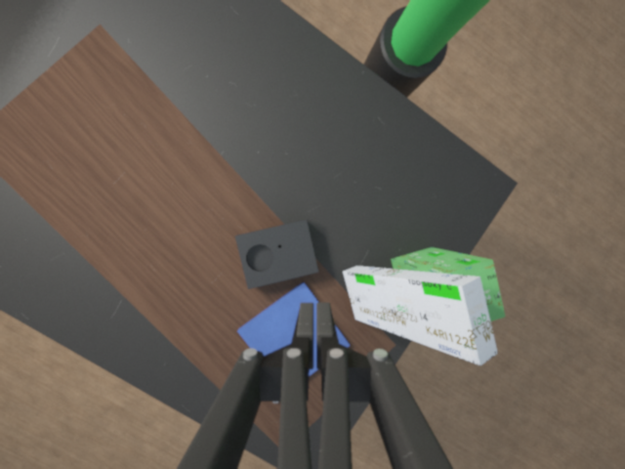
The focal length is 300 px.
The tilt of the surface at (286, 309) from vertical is 90°.
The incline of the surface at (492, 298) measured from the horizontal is 0°.
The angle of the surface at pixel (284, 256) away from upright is 90°.
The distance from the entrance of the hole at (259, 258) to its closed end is 1.0 cm.
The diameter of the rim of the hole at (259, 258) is 3.4 cm.
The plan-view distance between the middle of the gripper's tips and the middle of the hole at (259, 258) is 4.5 cm.
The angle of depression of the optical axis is 84°.
